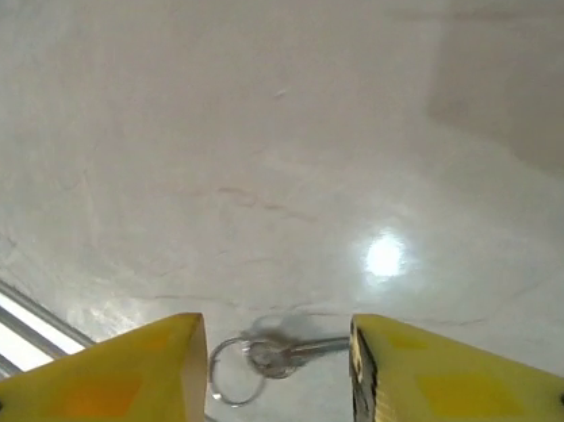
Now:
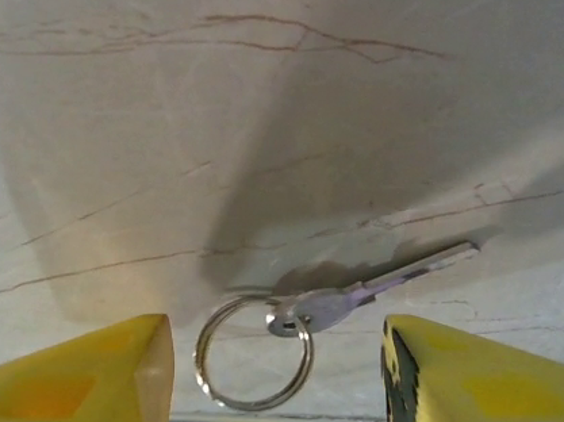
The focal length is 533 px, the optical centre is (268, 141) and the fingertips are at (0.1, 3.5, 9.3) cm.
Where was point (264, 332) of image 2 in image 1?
[247, 364]
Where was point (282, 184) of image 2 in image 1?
[251, 272]
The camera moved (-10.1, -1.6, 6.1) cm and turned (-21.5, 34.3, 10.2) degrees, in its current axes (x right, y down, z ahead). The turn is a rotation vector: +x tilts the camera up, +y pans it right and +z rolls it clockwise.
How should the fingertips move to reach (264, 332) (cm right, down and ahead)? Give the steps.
Match in image 1: (247, 364)
Lens distortion: small
With the camera's turn undone = (247, 364) rotated by (21.5, -34.3, -10.2) degrees = (-78, 201)
Shift in x = -78 − 264 = -342 px
Pixels from centre = -78 − 268 = -346 px
Depth = (focal length × move right − pixels from centre × move ahead) / shift = (533 × (-10.1) − (-346) × 6.1) / (-342) = (-5383.3 − (-2110.6)) / (-342) = -3272.7 / (-342) = 9.6 cm
Right of the camera = (x − centre x) × depth / focal length = (264 − 268) × 9.6 / 533 = -0.1 cm
Down from the camera = (y − centre y) × depth / focal length = (332 − 141) × 9.6 / 533 = 3.4 cm
From the fingertips = (right, down, depth) − fingertips = (-0.1, 3.4, 9.6) − (0.1, 3.5, 9.3) = (-0.2, -0.1, 0.3) cm
Would closing now pinch that exact spot? yes
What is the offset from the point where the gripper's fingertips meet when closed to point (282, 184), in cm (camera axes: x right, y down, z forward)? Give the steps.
Match in image 1: (251, 272)
Lens distortion: small
With the camera's turn undone = (251, 272) rotated by (21.5, -34.3, -10.2) degrees = (-107, 104)
Shift in x = -107 − 282 = -389 px
Pixels from centre = -107 − 268 = -375 px
Depth = (focal length × move right − pixels from centre × move ahead) / shift = (533 × (-10.1) − (-375) × 6.1) / (-389) = (-5383.3 − (-2287.5)) / (-389) = -3095.8 / (-389) = 8.0 cm
Right of the camera = (x − centre x) × depth / focal length = (282 − 268) × 8.0 / 533 = 0.2 cm
Down from the camera = (y − centre y) × depth / focal length = (184 − 141) × 8.0 / 533 = 0.6 cm
From the fingertips = (right, down, depth) − fingertips = (0.2, 0.6, 8.0) − (0.1, 3.5, 9.3) = (0.1, -2.9, -1.3) cm
Would closing now pinch that exact spot? no
